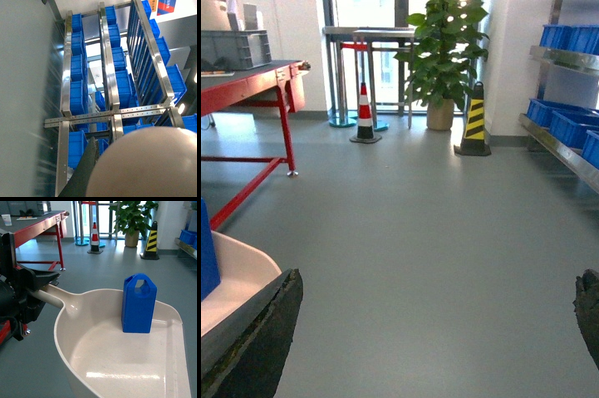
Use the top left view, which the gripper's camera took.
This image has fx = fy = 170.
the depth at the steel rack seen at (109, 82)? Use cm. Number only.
193
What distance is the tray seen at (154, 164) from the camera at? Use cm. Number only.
7
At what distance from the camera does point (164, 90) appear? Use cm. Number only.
175
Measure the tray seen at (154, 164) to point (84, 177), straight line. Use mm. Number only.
37
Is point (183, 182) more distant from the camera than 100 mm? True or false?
false
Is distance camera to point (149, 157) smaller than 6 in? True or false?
true
